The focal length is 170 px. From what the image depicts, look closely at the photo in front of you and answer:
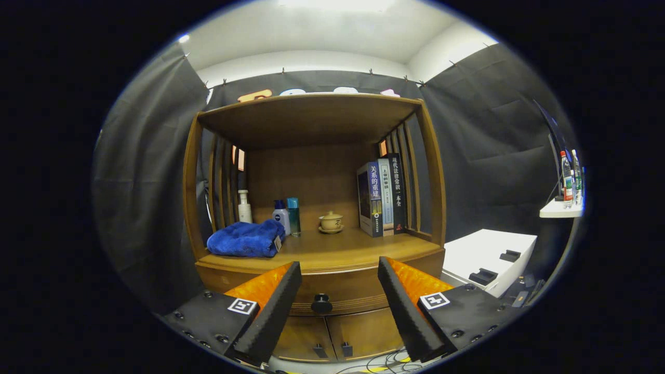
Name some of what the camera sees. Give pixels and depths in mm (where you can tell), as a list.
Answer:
- wooden cabinet [191, 171]
- folded blue towel [245, 239]: 318 mm
- countertop [332, 248]: 398 mm
- small lidded teacup [331, 222]: 553 mm
- drawer [340, 291]: 267 mm

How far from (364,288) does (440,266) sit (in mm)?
177

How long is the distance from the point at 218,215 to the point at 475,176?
55.38 inches

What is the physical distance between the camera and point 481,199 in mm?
860

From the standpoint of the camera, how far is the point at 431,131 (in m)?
0.31

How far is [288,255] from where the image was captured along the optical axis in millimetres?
355

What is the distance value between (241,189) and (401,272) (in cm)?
58.5

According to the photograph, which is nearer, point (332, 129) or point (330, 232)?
point (332, 129)

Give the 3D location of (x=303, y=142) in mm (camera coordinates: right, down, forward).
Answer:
(-128, -219, 588)

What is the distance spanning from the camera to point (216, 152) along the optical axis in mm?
384

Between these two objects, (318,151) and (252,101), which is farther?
(318,151)

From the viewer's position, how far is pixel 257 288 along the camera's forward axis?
89mm

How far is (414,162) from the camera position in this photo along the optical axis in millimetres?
419

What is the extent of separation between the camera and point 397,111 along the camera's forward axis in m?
0.36

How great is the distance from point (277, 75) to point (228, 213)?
1.16 meters

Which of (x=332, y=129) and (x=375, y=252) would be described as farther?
(x=332, y=129)

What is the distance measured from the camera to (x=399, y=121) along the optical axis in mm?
429

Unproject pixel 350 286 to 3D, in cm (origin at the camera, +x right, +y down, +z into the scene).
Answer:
(2.4, 19.4, 26.9)
